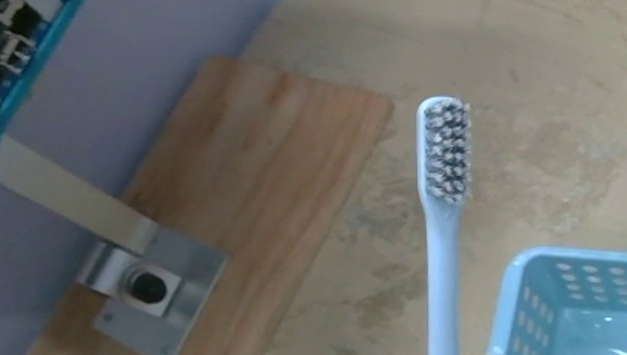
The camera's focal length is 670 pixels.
How much distance separates the camera from pixel <174, 102>?
[A] 16 inches
[B] 27 inches
B

Could you estimate how far pixel <606, 306> is from the camera?
[A] 24 inches
[B] 15 inches
B

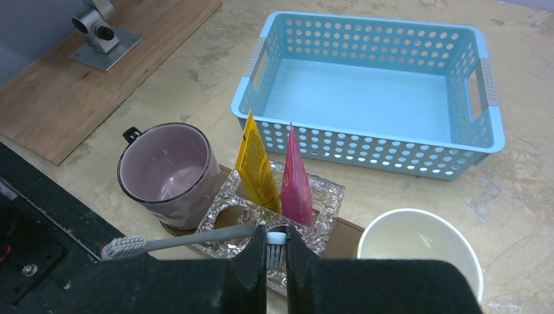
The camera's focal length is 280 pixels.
How much distance separates the camera from pixel <538, 106>?
[A] 9 inches
[B] 5 inches
[C] 29 inches
[D] 16 inches
D

Could you estimate how far pixel <227, 26> is from the camera?
[A] 15 inches
[B] 6 inches
[C] 22 inches
[D] 10 inches
C

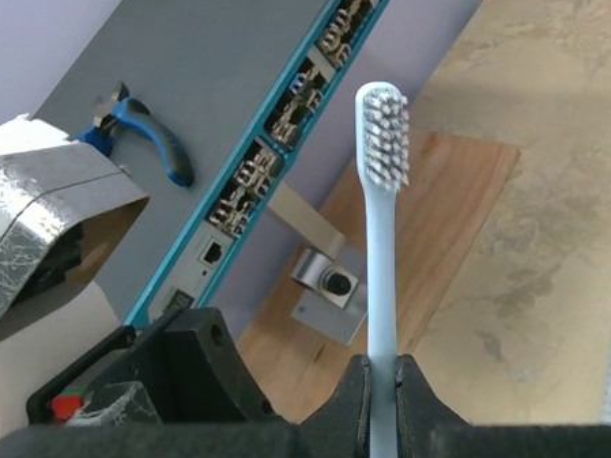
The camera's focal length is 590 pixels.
How much distance separates the camera from pixel <589, 8>?
[A] 12 inches
[B] 26 inches
B

Could you estimate how far pixel <510, 227> is from the camera?
[A] 44 inches
[B] 23 inches
B

